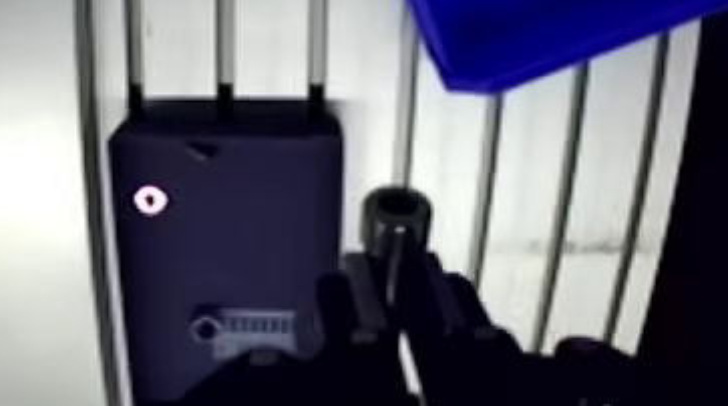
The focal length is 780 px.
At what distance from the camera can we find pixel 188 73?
16.12 inches

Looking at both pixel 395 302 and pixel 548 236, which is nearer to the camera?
pixel 395 302

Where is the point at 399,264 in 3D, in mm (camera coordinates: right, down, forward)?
(8, 14, 174)

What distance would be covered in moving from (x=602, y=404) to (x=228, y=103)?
33.3 cm

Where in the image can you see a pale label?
[252, 330]

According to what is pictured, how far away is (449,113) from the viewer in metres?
0.428

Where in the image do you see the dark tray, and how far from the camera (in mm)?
[228,242], 443 mm

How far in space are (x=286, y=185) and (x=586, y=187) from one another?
7.03 inches

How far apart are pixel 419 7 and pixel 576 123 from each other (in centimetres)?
12.9

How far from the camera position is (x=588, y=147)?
1.450 feet

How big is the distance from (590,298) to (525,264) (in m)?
0.054

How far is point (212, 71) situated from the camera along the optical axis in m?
0.410

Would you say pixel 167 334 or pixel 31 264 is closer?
pixel 31 264

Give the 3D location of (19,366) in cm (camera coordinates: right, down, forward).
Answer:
(-22.3, 10.9, 46.1)

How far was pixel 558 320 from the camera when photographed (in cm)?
48.5

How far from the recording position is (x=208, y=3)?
39.6 cm

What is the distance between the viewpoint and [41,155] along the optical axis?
1.340 ft

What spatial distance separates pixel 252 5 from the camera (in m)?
0.397

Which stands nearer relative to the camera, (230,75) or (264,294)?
(230,75)
